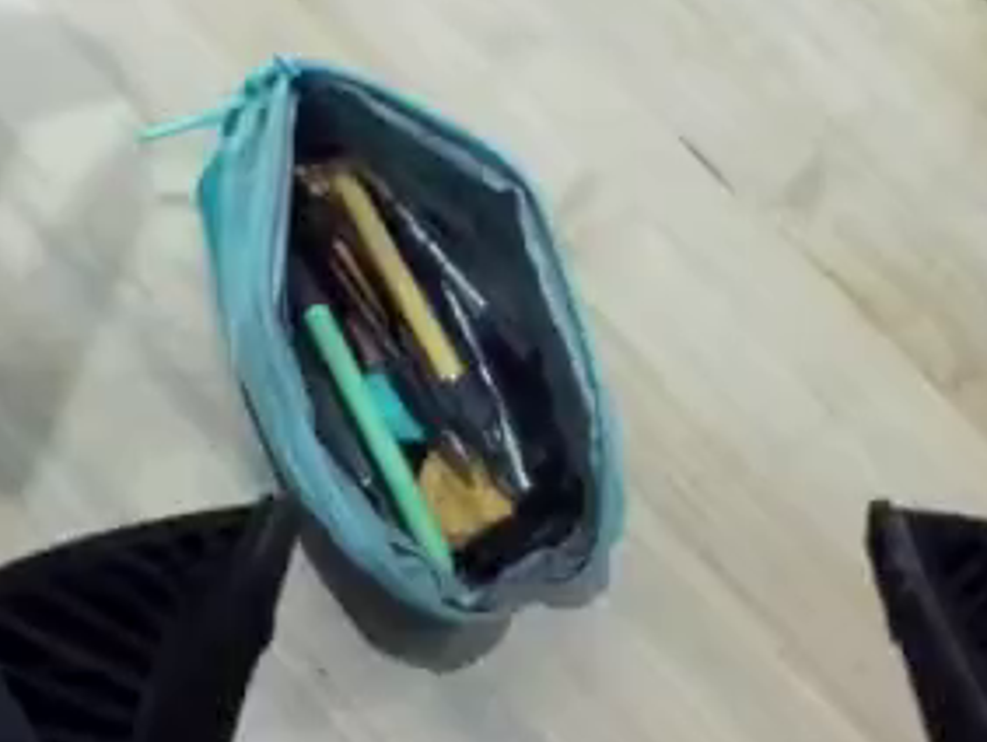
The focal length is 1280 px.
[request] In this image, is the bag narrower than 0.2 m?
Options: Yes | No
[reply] Yes
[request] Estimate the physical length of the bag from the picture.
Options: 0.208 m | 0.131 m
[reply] 0.208 m
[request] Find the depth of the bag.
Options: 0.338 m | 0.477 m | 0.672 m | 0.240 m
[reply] 0.477 m
